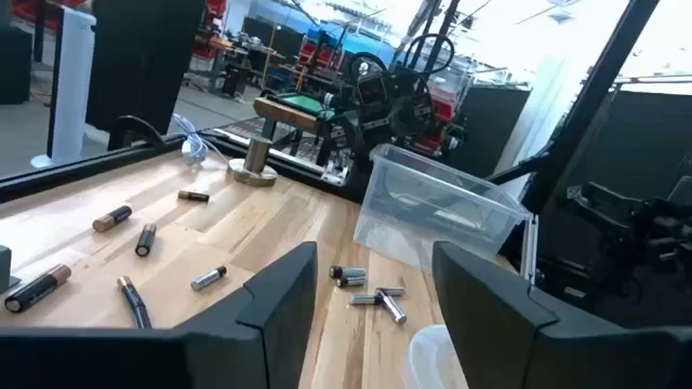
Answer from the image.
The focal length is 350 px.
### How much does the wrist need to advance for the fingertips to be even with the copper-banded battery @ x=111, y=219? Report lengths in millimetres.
263 mm.

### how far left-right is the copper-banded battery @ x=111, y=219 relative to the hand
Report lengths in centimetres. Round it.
Left 28 cm.

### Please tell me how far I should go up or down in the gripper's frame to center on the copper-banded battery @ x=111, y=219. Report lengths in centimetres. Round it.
Down 10 cm.

